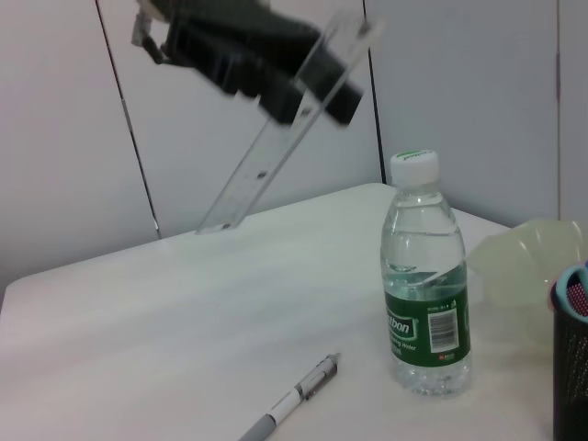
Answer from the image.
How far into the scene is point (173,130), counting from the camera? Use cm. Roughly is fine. I'd say 83 cm.
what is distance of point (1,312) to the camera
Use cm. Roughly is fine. Somewhere near 68 cm.
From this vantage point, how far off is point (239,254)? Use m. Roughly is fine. Looks like 0.74 m.
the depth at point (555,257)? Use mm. 535 mm, roughly.
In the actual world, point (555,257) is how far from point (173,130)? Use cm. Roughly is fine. Roughly 55 cm in a straight line.
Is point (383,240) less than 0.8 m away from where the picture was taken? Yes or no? yes
